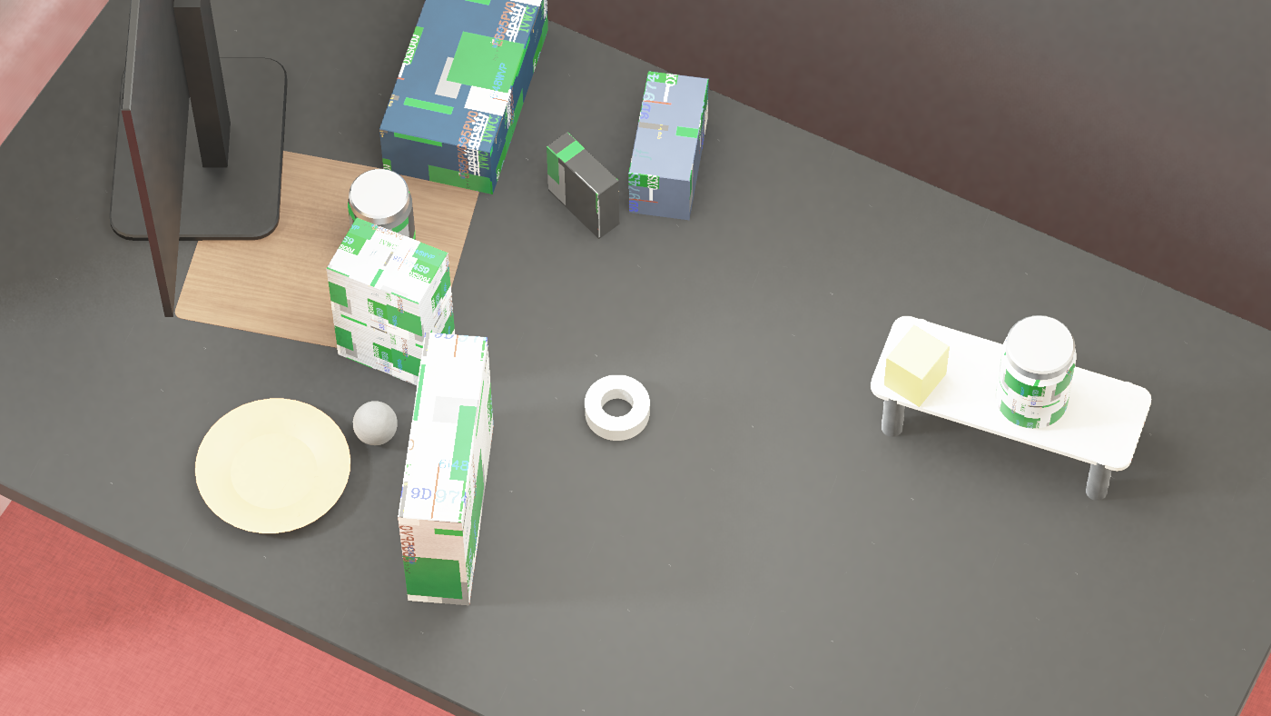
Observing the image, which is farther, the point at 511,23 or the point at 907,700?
the point at 511,23

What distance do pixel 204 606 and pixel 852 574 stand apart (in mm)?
1065

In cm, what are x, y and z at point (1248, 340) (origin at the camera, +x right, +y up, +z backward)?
(60.3, 1.7, -371.2)

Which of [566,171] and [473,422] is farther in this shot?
[566,171]

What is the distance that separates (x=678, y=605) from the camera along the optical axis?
11.691ft

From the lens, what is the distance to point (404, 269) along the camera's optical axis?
3572 mm

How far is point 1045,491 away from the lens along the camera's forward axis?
11.895ft

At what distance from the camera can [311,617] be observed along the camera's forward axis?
11.675 feet

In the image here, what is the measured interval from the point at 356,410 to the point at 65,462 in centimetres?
28.4

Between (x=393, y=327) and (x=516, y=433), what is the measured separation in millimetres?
162

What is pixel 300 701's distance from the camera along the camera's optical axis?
4.31 m

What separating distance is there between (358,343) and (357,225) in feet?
0.44

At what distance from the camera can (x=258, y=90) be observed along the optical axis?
3861 mm

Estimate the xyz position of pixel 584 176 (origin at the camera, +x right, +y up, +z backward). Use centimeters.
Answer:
(-5.1, 17.8, -372.0)

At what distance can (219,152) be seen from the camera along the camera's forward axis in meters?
3.79

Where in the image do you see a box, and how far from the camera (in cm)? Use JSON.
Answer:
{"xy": [583, 184], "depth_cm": 372.3}

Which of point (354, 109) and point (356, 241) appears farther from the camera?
point (354, 109)

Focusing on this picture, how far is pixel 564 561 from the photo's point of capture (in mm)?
3589
